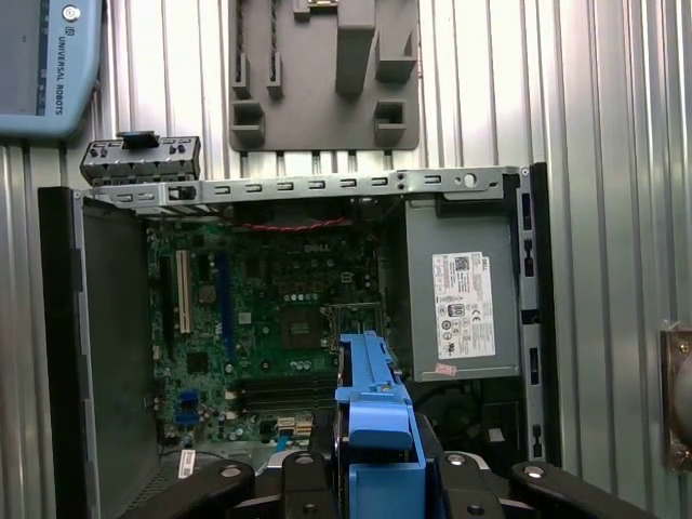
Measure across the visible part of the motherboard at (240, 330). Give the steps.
Real size ≈ 24.3 cm
Edge pixels: (153, 334), (384, 325)
Size in the image = √((384 − 153)² + (334 − 325)²) = 231 px
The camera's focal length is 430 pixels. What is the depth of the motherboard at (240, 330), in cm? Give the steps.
Distance from the camera = focal length × real size / size in the image = 430 × 24.3 / 231 = 45.2 cm
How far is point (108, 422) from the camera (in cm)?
33.1
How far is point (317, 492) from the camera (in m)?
0.096
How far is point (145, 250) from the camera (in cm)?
44.8
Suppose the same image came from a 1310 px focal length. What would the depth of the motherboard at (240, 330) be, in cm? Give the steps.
Distance from the camera = focal length × real size / size in the image = 1310 × 24.3 / 231 = 137.8 cm
